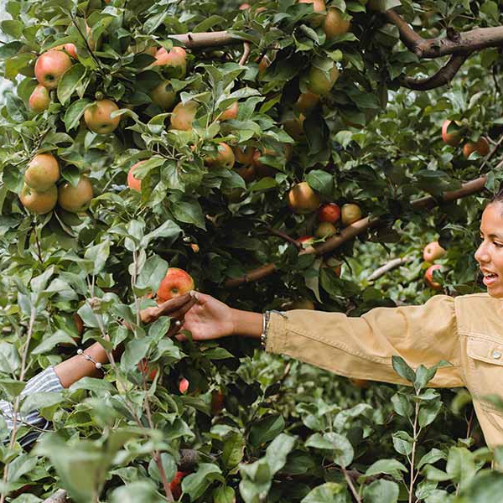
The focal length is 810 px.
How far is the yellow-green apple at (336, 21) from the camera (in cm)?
159.1
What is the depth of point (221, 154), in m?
1.492
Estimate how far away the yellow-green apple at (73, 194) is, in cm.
155.9
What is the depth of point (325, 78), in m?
1.584
